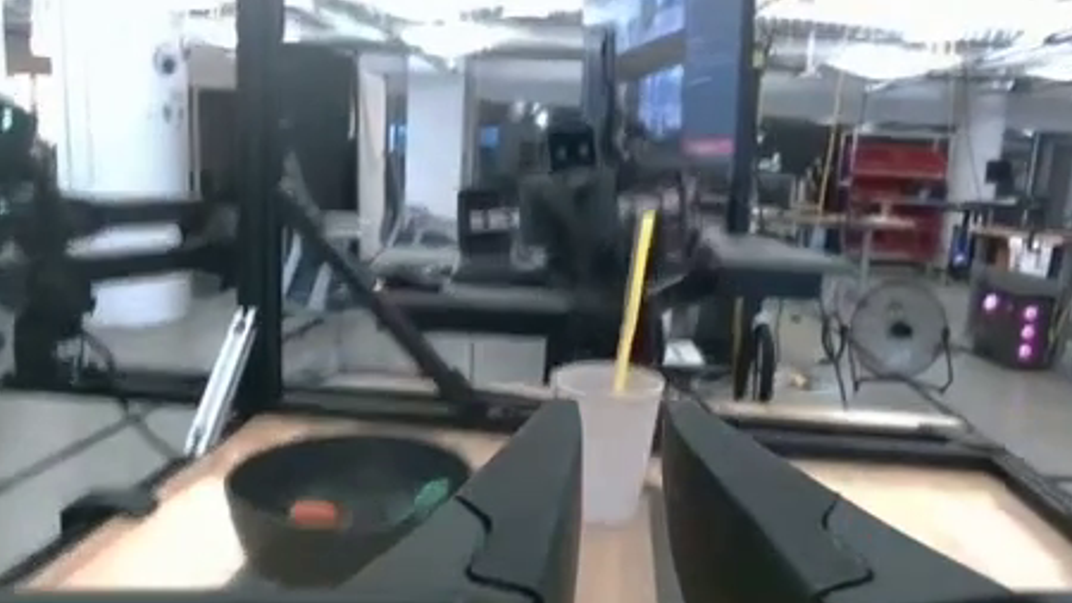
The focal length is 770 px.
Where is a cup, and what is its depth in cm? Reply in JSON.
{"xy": [620, 415], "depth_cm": 56.5}
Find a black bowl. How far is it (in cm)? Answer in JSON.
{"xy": [365, 473], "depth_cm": 54.1}
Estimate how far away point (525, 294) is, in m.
1.225
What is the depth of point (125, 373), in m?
0.845
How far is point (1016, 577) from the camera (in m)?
0.543
